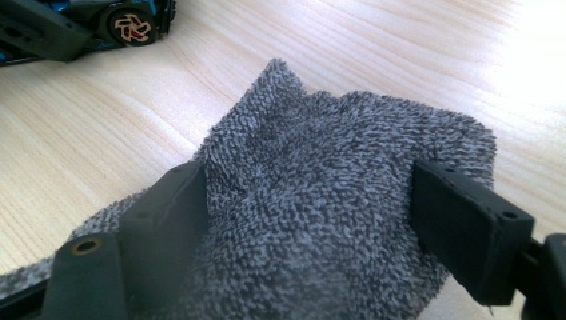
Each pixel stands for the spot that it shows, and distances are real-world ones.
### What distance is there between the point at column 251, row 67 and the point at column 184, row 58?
0.04 m

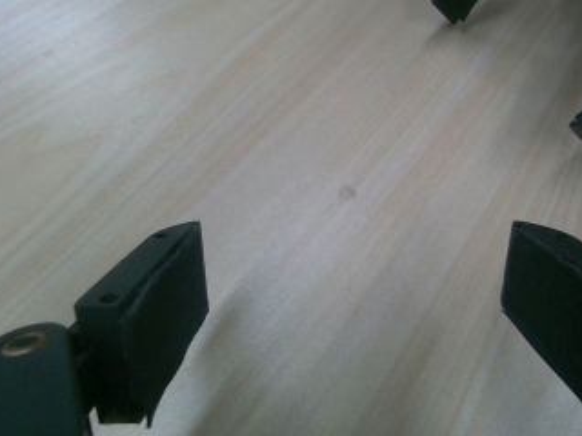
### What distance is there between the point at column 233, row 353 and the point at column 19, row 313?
0.07 m

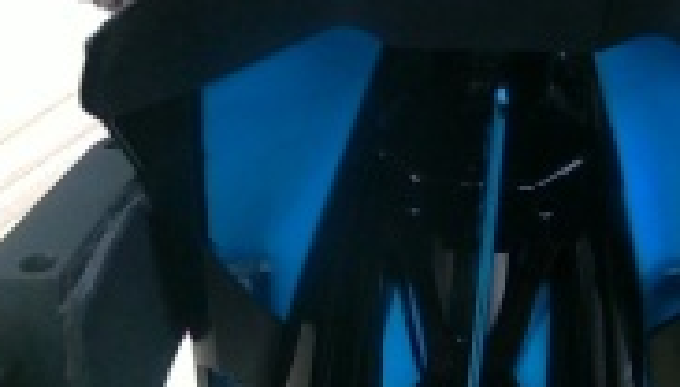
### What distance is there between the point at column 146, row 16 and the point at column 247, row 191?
0.02 m

